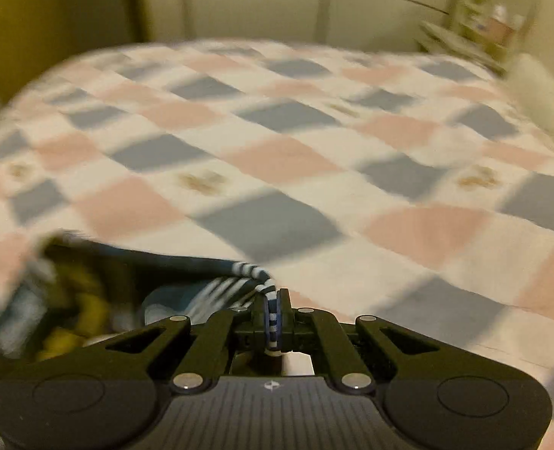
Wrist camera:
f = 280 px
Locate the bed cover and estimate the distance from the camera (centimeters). (295, 158), 34.8 cm
